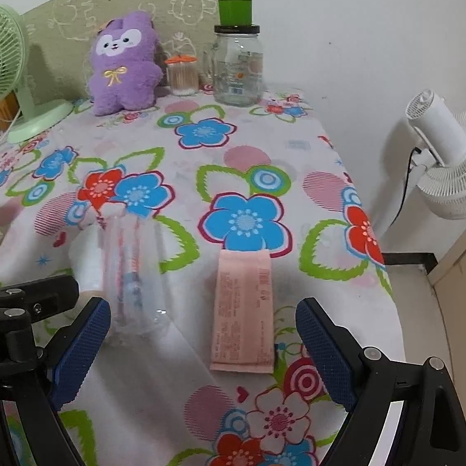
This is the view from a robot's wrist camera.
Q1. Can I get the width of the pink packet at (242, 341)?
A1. 0.039 m

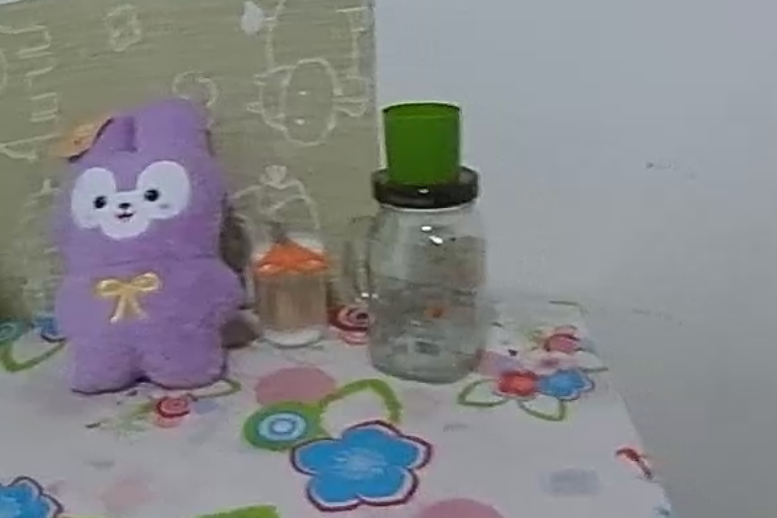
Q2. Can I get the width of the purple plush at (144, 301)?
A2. 0.119 m

